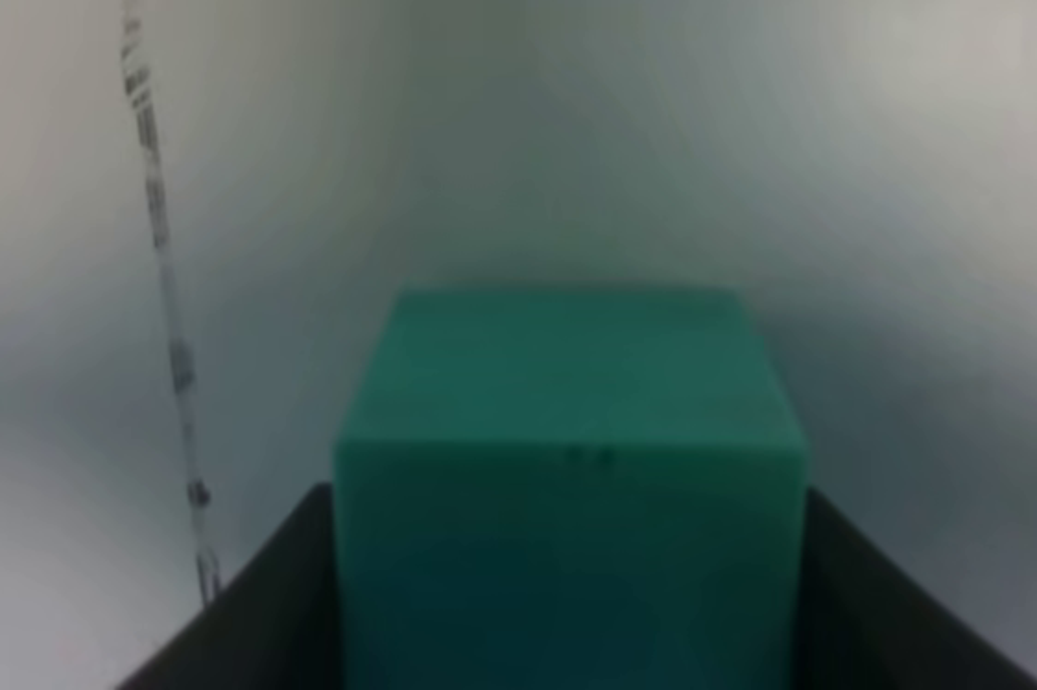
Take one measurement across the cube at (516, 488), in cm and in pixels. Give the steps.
Physical span ≈ 4.1 cm
Endpoints: (334, 488), (805, 488)
Span in the image = 805 - 334 = 471 px
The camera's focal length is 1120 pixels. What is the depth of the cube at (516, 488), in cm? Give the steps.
Depth = focal length × physical span / span in the image = 1120 × 4.1 / 471 = 9.7 cm
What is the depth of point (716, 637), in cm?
10.1
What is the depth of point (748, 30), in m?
0.125
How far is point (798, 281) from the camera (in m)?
0.133
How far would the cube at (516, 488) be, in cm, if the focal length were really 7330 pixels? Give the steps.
Depth = focal length × physical span / span in the image = 7330 × 4.1 / 471 = 63.8 cm
